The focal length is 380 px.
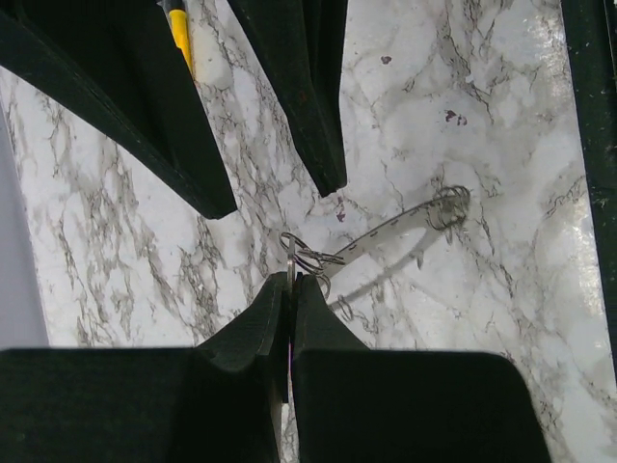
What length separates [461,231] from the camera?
339 millimetres

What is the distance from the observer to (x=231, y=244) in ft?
1.418

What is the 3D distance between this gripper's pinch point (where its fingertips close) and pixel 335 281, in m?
0.243

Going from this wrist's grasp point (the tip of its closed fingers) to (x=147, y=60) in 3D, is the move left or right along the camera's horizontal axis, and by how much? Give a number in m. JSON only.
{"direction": "left", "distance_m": 0.044}

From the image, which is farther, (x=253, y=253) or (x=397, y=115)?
(x=253, y=253)

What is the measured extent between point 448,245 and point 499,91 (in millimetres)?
138

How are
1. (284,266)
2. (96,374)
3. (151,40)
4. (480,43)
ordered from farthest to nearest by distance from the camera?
(284,266)
(480,43)
(151,40)
(96,374)

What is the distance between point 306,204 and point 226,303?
15.5 centimetres

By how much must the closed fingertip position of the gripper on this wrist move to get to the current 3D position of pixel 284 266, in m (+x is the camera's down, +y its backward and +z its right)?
(0.014, -0.260, -0.022)

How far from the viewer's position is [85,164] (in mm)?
510

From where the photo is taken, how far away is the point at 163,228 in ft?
1.537

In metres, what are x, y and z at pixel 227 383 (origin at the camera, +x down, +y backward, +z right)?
(0.018, -0.046, -0.010)

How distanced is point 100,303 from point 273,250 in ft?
0.949

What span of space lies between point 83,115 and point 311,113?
2.43 inches

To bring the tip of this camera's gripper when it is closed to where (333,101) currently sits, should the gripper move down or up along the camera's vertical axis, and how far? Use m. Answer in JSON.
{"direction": "up", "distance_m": 0.062}

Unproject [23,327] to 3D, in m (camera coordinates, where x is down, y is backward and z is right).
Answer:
(0.136, -0.559, -0.431)

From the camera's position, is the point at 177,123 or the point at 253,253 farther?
the point at 253,253

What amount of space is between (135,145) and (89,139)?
47.5 centimetres

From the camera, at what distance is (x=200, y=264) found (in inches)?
17.82

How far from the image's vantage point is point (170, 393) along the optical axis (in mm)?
35

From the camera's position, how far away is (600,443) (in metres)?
0.316

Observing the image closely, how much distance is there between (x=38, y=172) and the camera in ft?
1.798

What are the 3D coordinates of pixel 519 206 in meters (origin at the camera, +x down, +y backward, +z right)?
(-0.025, -0.320, 0.177)

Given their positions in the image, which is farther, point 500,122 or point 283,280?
point 500,122

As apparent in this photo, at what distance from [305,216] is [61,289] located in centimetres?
41.2

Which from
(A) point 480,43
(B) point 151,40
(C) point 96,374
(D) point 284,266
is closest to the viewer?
(C) point 96,374

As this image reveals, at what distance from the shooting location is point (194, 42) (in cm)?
42.4
